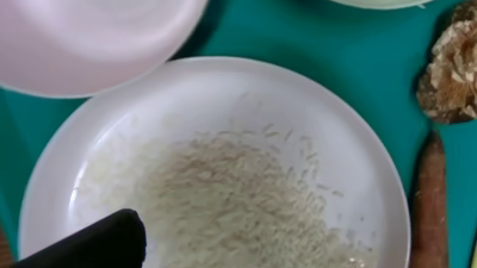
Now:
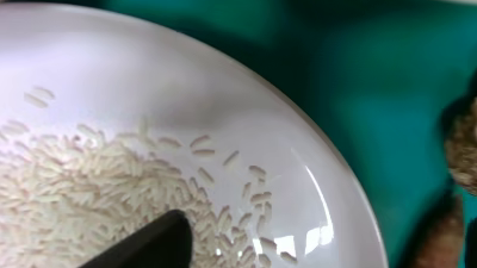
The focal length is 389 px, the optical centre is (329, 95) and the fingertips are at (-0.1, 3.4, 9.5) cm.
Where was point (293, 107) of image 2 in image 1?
[326, 91]
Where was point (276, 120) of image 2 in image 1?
[313, 103]
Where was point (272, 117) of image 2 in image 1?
[311, 101]
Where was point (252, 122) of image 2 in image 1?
[298, 107]
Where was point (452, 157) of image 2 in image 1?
[422, 102]
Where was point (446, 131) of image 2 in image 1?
[415, 87]
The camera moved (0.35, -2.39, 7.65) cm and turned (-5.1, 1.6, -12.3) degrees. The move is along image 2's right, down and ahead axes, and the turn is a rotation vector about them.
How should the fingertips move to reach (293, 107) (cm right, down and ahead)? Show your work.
Same point in image 1: (326, 91)
Lens distortion: small
Without the rotation = (326, 91) rotated by (5.1, -1.6, 12.3) degrees = (320, 55)
Parallax in y = 55 − 107 = -52 px
Pixels from centre = 55 − 95 = -40 px
Depth = (focal length × move down − pixels from centre × move ahead) / parallax = (389 × (-2.39) − (-40) × 7.65) / (-52) = (-929.71 − (-306)) / (-52) = -623.71 / (-52) = 12.0 cm
Right of the camera = (x − centre x) × depth / focal length = (293 − 329) × 12.0 / 389 = -1.1 cm
Down from the camera = (y − centre y) × depth / focal length = (107 − 95) × 12.0 / 389 = 0.4 cm
Offset = (right, down, depth) − fingertips = (-1.1, 0.4, 12.0) − (-0.1, 3.4, 9.5) = (-1.0, -3.0, 2.5) cm
Between the fingers? no
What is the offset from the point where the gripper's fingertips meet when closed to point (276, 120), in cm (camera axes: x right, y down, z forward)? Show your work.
Same point in image 1: (313, 103)
Lens distortion: small
Without the rotation = (313, 103) rotated by (5.1, -1.6, 12.3) degrees = (304, 64)
Parallax in y = 64 − 120 = -56 px
Pixels from centre = 64 − 95 = -31 px
Depth = (focal length × move down − pixels from centre × move ahead) / parallax = (389 × (-2.39) − (-31) × 7.65) / (-56) = (-929.71 − (-237.15)) / (-56) = -692.56 / (-56) = 12.4 cm
Right of the camera = (x − centre x) × depth / focal length = (276 − 329) × 12.4 / 389 = -1.7 cm
Down from the camera = (y − centre y) × depth / focal length = (120 − 95) × 12.4 / 389 = 0.8 cm
Offset = (right, down, depth) − fingertips = (-1.7, 0.8, 12.4) − (-0.1, 3.4, 9.5) = (-1.6, -2.6, 2.9) cm
Between the fingers? no
